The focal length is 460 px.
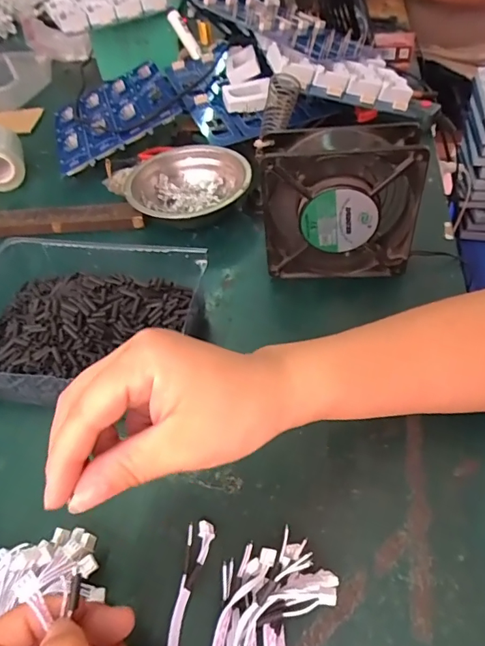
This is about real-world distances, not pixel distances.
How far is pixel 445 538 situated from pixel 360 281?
0.218m

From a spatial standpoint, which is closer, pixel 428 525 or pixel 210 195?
pixel 428 525

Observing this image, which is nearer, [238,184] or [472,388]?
[472,388]

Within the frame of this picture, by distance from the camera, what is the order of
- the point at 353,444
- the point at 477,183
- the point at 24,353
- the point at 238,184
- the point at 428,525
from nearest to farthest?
the point at 428,525 → the point at 353,444 → the point at 24,353 → the point at 238,184 → the point at 477,183

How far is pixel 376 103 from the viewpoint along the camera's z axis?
1.699ft

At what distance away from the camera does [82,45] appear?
2.875 feet

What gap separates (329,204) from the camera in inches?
13.93

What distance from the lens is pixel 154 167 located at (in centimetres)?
50.9

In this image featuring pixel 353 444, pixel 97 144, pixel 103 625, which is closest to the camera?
pixel 103 625

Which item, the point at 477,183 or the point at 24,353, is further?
the point at 477,183

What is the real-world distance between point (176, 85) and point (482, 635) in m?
0.625

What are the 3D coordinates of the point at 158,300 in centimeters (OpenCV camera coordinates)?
(-6.7, -1.8, 36.8)

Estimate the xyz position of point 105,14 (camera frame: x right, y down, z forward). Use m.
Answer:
(-0.205, -0.463, 0.691)

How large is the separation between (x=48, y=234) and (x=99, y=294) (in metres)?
0.166

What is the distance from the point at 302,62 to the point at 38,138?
1.293ft

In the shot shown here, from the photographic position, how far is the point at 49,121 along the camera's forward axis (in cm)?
69.1

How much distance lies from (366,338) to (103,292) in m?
0.211

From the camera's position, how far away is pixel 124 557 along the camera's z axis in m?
0.268

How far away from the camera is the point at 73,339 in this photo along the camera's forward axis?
1.135 feet

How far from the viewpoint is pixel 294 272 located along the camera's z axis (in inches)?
16.36

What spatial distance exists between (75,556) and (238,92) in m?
0.511

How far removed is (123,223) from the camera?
48.1cm

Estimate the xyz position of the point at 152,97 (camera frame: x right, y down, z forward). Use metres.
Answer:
(-0.115, -0.289, 0.591)
